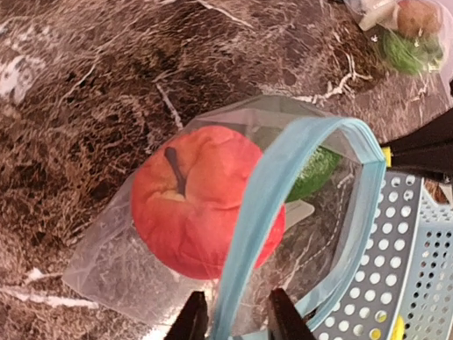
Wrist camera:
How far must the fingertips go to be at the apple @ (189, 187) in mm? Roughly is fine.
47 millimetres.
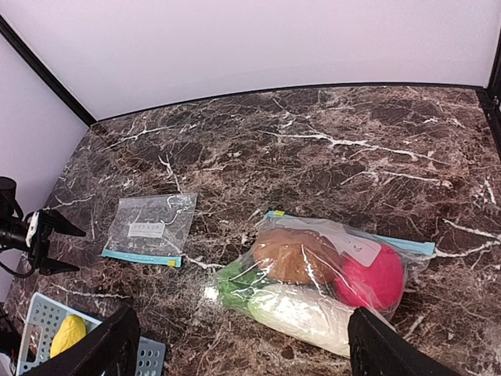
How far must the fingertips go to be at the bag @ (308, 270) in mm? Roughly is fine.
147 millimetres.
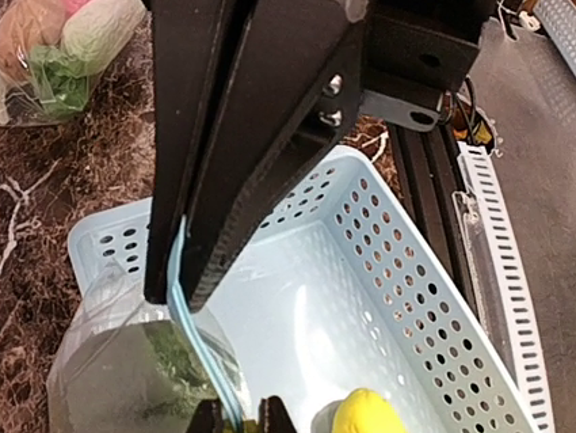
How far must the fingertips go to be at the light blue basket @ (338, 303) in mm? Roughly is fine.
260 millimetres.
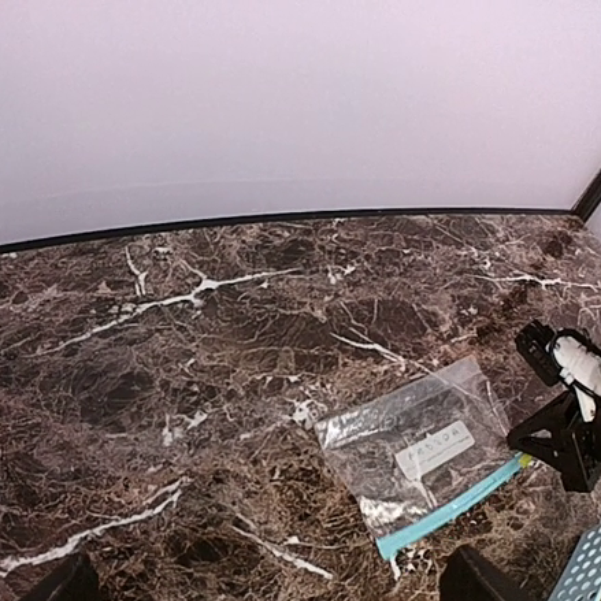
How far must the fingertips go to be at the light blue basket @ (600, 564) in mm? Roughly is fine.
361 millimetres.
